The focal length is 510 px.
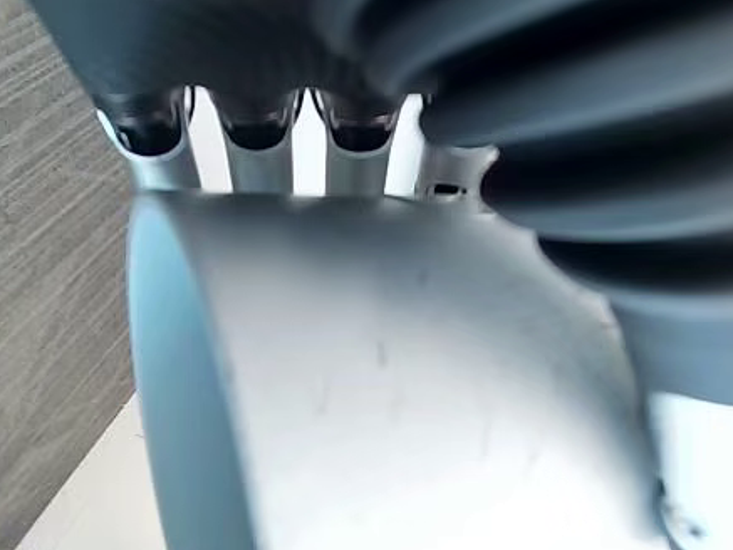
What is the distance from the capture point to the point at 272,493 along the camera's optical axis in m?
0.06

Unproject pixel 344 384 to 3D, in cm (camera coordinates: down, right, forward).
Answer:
(1.5, -0.3, 6.7)

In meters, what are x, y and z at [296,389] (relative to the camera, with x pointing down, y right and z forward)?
(0.015, -0.009, 0.065)

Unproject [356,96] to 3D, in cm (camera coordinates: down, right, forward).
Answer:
(-3.4, -0.2, 10.0)

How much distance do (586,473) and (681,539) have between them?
20mm

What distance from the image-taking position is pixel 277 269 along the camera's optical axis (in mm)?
73

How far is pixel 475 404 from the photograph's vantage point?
0.07 metres

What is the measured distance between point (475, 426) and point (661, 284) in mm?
30

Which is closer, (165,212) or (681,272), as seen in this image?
(681,272)

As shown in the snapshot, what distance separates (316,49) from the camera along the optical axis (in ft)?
0.24

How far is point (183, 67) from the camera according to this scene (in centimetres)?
7.8

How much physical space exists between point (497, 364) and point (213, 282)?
4.3cm

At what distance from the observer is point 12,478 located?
2.968ft

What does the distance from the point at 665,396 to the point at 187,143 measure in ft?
0.37

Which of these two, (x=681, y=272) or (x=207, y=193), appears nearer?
(x=681, y=272)

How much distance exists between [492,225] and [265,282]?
45 millimetres

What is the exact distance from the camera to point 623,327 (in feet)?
0.22

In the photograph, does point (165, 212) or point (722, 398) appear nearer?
point (722, 398)

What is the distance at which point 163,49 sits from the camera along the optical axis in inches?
2.91

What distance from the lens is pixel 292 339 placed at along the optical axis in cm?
6.8
